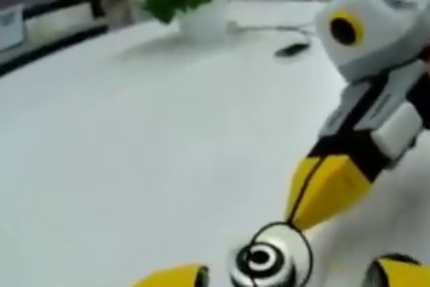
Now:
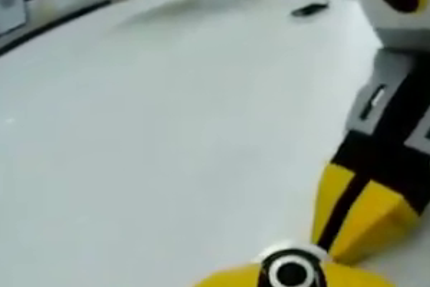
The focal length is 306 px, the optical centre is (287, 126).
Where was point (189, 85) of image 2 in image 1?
[185, 117]
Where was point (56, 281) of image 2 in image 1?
[82, 264]
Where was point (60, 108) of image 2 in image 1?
[73, 130]
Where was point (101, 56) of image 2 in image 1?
[104, 85]
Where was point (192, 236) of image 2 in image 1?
[189, 230]
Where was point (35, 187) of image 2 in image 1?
[57, 194]
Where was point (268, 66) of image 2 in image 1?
[251, 102]
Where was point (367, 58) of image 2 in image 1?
[337, 90]
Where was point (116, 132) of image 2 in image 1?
[126, 154]
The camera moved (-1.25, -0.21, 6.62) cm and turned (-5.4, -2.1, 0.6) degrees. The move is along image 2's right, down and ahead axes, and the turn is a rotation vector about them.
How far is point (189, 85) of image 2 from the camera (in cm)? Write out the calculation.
Same point in image 1: (185, 117)
Lens distortion: small
Without the rotation = (185, 117) rotated by (5.4, 2.1, -0.6) degrees = (196, 89)
Parallax in x = 196 − 189 = 7 px, too small to triangulate
Estimated depth ≈ 31.8 cm
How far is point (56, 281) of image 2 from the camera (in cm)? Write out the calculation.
Same point in image 1: (82, 264)
Lens distortion: too large to triangulate
Estimated depth ≈ 12.0 cm
